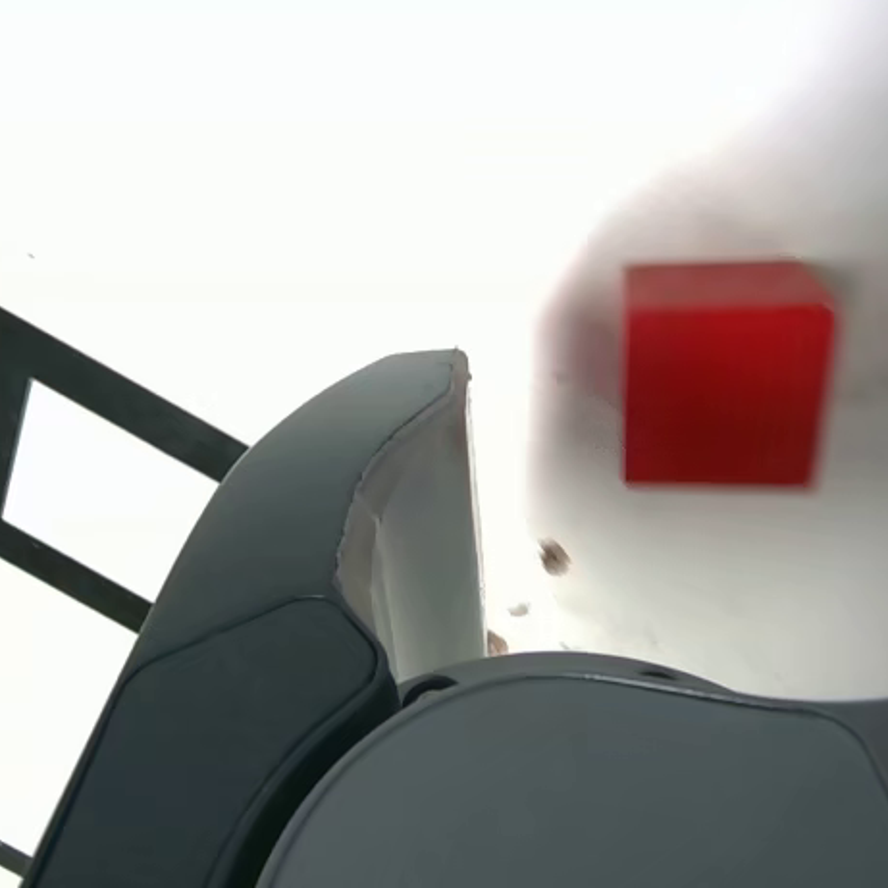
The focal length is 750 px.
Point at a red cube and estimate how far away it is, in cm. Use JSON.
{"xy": [731, 370], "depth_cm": 14.8}
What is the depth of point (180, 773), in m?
0.061
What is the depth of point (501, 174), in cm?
17.9
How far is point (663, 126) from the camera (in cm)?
16.7
